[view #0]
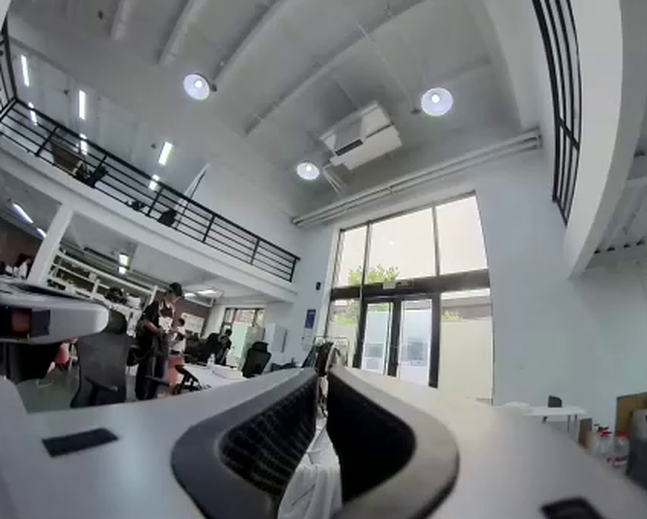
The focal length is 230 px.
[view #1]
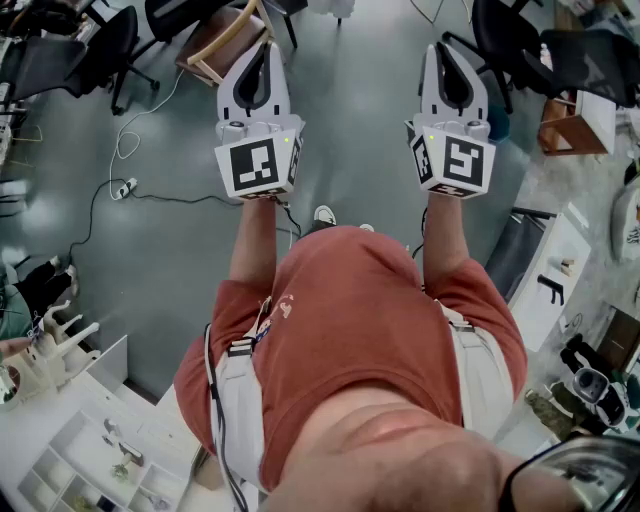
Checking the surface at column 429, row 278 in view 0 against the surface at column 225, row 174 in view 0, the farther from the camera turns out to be the surface at column 225, row 174 in view 0.
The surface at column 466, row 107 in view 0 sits 3.78 meters from the camera.
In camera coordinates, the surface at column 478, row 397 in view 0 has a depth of 2.96 meters.
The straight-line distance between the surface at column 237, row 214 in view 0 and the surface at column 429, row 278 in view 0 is 4.89 meters.
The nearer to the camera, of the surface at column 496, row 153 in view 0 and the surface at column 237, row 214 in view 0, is the surface at column 496, row 153 in view 0.
